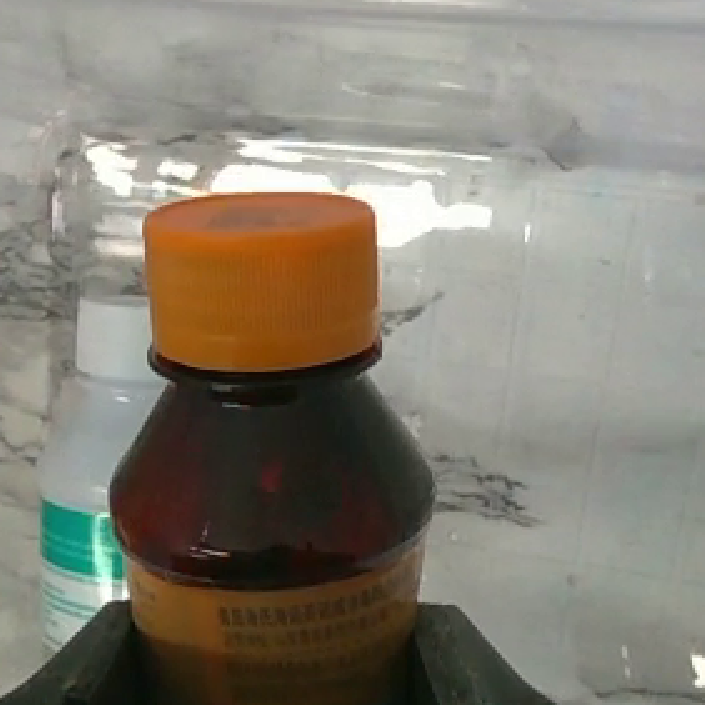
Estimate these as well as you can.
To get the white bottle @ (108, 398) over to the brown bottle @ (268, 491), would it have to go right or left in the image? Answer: right
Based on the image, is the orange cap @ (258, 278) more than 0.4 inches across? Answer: yes
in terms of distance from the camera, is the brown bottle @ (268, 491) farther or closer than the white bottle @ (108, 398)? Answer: closer
